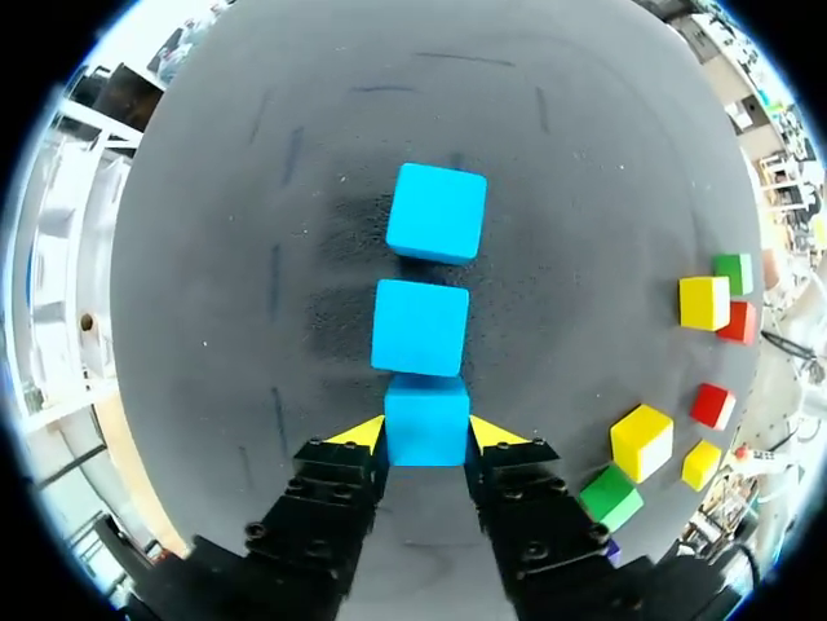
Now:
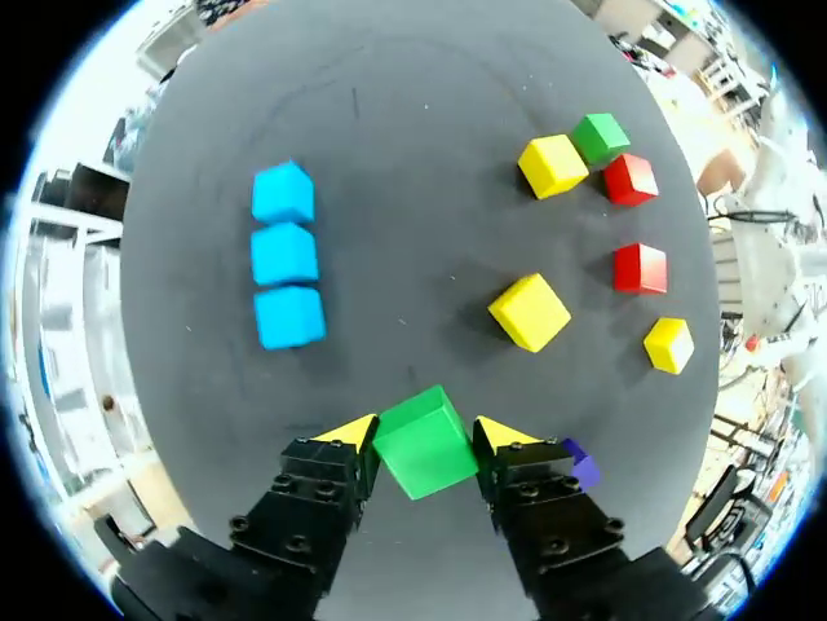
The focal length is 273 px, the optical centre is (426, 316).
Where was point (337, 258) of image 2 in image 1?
[484, 337]
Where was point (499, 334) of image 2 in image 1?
[604, 449]
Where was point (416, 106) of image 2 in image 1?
[609, 158]
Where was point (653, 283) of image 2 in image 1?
[720, 424]
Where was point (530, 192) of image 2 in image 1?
[678, 316]
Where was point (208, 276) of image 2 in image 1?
[254, 281]
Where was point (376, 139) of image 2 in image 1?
[565, 181]
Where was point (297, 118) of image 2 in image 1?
[451, 89]
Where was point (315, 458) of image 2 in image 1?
on the gripper
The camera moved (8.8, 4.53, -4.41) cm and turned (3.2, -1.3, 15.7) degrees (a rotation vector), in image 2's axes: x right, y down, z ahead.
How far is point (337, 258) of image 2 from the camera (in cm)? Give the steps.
Match in image 1: (484, 337)
Lens distortion: small
Without the rotation = (484, 337) rotated by (-3.2, 1.3, -15.7) degrees = (496, 335)
Disparity in x = 496 - 337 = 159 px
Pixels from centre = 496 - 426 = 70 px
Depth = (focal length * move right - pixels from centre * move ahead) / disparity = (273 * 8.8 - 70 * (-4.41)) / 159 = (2402.4 - (-308.7)) / 159 = 2711.1 / 159 = 17.1 cm
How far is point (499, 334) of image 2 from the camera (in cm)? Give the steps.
Match in image 1: (604, 449)
Lens distortion: too large to triangulate
Estimated depth ≈ 16.5 cm
